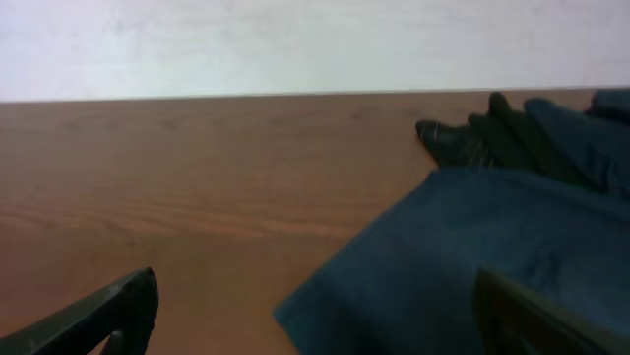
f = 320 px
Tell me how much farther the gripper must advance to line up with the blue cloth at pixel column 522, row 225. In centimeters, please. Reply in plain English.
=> Projected onto the approach axis, the distance from the fingertips to the blue cloth at pixel column 522, row 225 comes to 18.6 cm.
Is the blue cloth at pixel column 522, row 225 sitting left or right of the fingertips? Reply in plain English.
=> From the hand's current position, the blue cloth at pixel column 522, row 225 is to the right.
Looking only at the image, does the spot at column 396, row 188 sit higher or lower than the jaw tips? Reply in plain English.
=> In the image, the spot at column 396, row 188 appears higher than the jaw tips.
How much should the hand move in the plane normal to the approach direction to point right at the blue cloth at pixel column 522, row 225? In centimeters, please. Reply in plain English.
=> To center the blue cloth at pixel column 522, row 225 on the tool axis, the gripper moves 20.0 cm to the right and 9.8 cm down.
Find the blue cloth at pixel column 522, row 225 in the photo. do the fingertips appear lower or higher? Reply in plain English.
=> The fingertips are lower in the photo.
